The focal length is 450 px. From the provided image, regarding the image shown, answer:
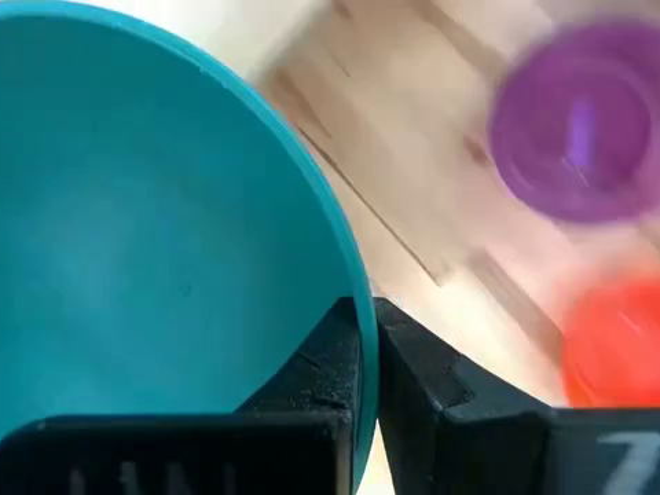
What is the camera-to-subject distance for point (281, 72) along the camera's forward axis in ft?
1.151

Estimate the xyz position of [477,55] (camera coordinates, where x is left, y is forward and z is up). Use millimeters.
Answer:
(-102, 310, 133)

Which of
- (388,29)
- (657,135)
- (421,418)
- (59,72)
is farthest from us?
(388,29)

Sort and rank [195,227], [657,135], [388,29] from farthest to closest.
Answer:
[388,29] → [657,135] → [195,227]

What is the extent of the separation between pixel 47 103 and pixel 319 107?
0.254 metres

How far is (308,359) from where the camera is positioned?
0.074 metres

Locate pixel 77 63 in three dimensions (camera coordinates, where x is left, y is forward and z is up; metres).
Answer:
(0.058, 0.102, 0.042)

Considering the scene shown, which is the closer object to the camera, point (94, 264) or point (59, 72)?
point (59, 72)

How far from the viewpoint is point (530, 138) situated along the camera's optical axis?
305mm

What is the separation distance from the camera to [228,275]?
126 mm

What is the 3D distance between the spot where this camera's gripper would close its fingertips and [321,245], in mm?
23

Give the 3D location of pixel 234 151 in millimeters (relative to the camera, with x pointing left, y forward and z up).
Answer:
(23, 110, 23)

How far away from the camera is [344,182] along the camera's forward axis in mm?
345

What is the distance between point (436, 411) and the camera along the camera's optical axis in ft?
0.202

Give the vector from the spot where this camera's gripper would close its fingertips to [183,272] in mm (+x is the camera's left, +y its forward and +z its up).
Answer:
(52, 20, 12)

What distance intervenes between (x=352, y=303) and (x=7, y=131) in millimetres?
98

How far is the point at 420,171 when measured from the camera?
32.9 centimetres

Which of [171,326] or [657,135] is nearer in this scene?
[171,326]

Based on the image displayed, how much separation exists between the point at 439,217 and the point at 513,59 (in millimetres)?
117

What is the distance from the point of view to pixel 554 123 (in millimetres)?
300

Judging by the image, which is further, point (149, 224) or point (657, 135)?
point (657, 135)

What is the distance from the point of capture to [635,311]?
0.982ft

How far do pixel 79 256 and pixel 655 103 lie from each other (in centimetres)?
33.0

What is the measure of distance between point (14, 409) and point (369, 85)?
28.9 cm

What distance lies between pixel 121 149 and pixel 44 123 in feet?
0.063

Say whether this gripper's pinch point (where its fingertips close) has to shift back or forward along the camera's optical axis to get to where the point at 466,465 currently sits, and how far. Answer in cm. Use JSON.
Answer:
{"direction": "back", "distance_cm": 5.6}

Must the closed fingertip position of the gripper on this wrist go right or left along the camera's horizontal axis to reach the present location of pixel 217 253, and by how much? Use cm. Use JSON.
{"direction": "left", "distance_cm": 4.1}
